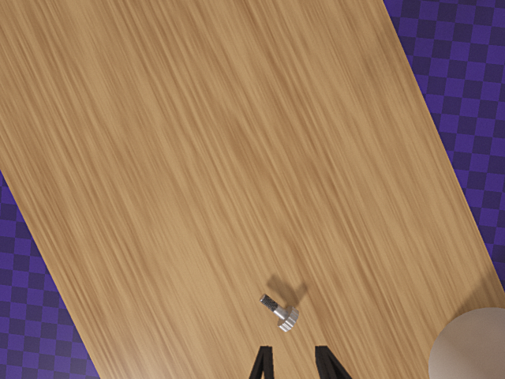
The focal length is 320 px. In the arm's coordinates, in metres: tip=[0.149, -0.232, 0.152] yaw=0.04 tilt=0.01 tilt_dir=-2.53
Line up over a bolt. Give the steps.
Bolt: at (283, 313)
Where the gripper would land: (280, 272)
Offset right in the image: about 0.001 m
Offset up in the image: about -0.022 m
Image right, in the arm's axes = (cos(yaw), sin(yaw)) = (cos(0.04), sin(0.04)) = (0.999, 0.040)
Image up, in the arm's axes = (-sin(yaw), cos(yaw)) = (-0.040, 0.999)
Move = offset right * image right + offset up * image up = 0.001 * (0.999, 0.040) + (-0.022) * (-0.040, 0.999) = (0.002, -0.022) m
Target = tip + move = (0.149, -0.232) + (0.002, -0.022) = (0.151, -0.254) m
Distance to move = sqrt(0.002^2 + (-0.022)^2) = 0.022 m
Already lined up (within 0.02 m)? 0.022 >= 0.02, so no
